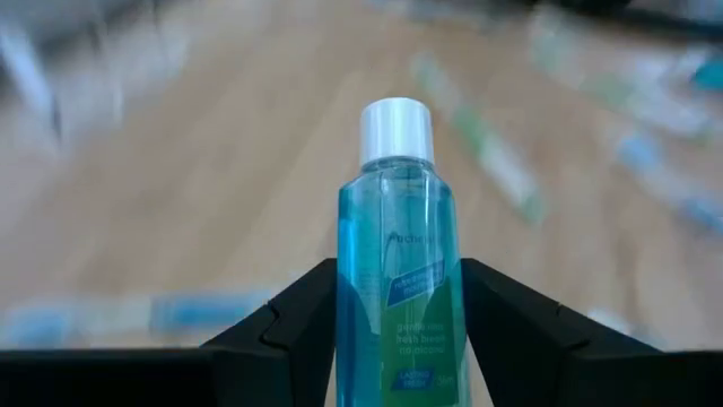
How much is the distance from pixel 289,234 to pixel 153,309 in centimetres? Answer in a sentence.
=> The segment joining pixel 289,234 and pixel 153,309 has a length of 8.4 centimeters.
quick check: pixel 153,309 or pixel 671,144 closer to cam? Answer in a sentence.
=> Of pixel 153,309 and pixel 671,144, the camera is closer to pixel 153,309.
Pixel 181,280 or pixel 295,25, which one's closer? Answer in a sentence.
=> For pixel 295,25 versus pixel 181,280, closer to the camera is pixel 181,280.
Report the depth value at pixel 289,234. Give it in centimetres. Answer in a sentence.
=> From the lens, pixel 289,234 is about 23.2 centimeters away.
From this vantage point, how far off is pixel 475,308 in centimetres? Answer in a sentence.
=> The camera depth at pixel 475,308 is 9.3 centimeters.
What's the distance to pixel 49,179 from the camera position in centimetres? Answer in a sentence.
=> Along the camera's viewing axis, pixel 49,179 is 24.4 centimeters out.
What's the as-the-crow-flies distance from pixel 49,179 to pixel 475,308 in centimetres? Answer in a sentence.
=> Measured in 3D, the distance from pixel 49,179 to pixel 475,308 is 28.8 centimeters.
